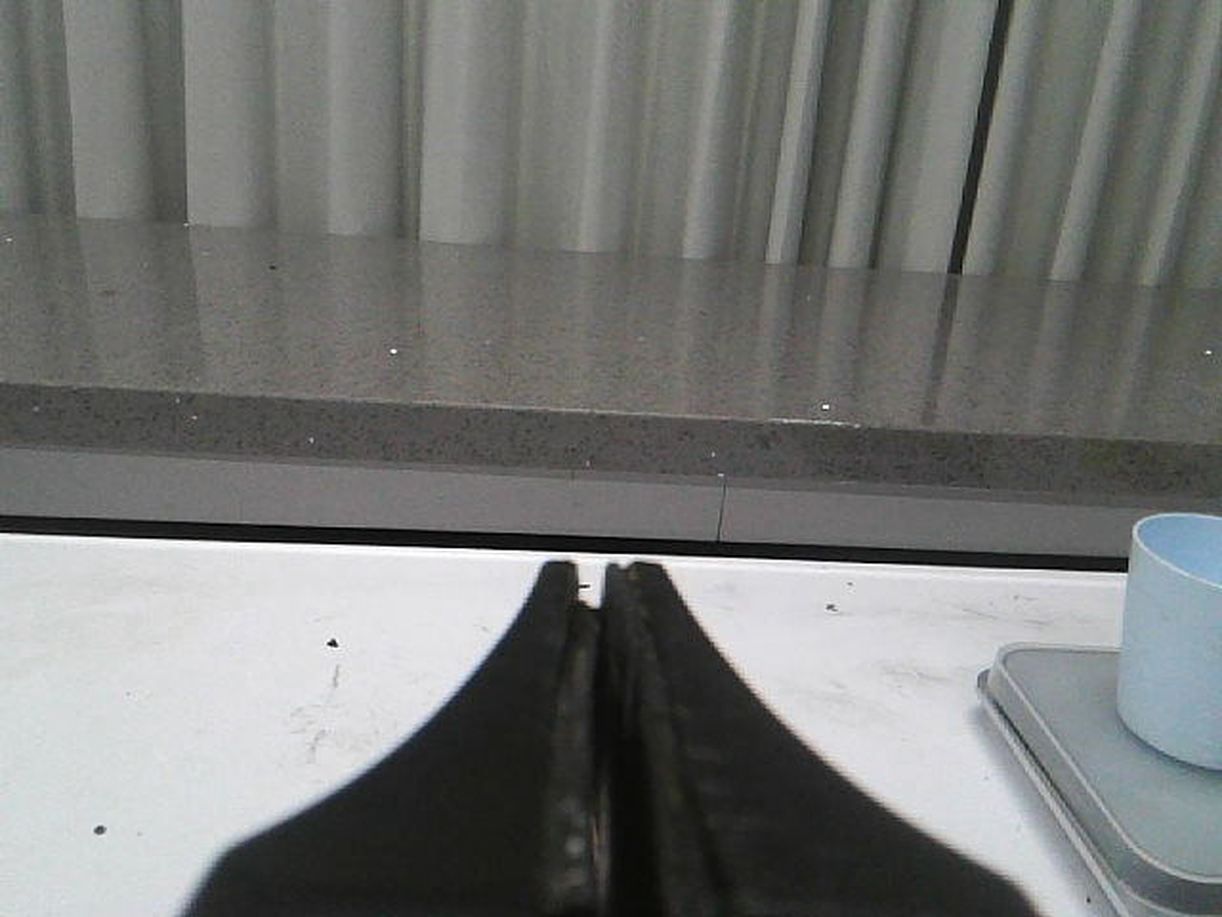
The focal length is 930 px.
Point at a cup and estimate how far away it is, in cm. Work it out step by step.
Position in the image: (1169, 682)
Edges: (1169, 514), (1169, 753)
Apparent size = 753 - 514 = 239 px
Physical size ≈ 9.6 cm
Depth = focal length × physical size / apparent size = 930 × 9.6 / 239 = 37.4 cm
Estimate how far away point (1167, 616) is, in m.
0.362
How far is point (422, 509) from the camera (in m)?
0.585
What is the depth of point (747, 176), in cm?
116.9
